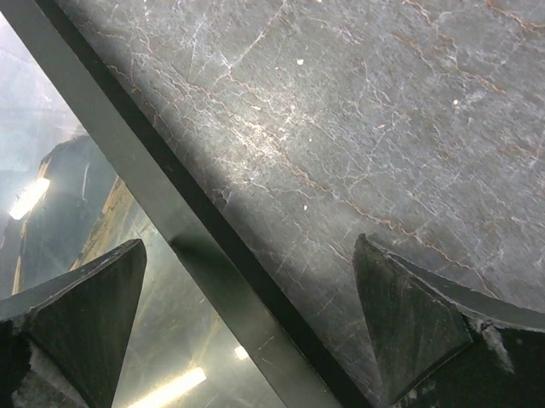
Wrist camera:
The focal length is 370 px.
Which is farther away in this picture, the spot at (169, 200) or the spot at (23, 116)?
the spot at (23, 116)

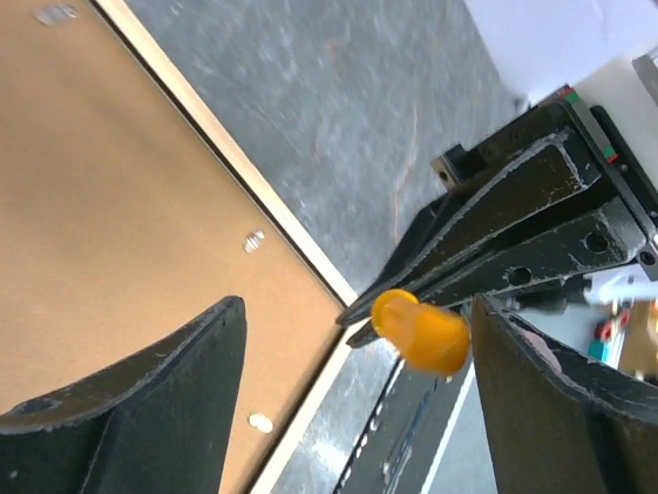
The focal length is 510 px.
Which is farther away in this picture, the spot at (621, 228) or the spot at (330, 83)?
the spot at (330, 83)

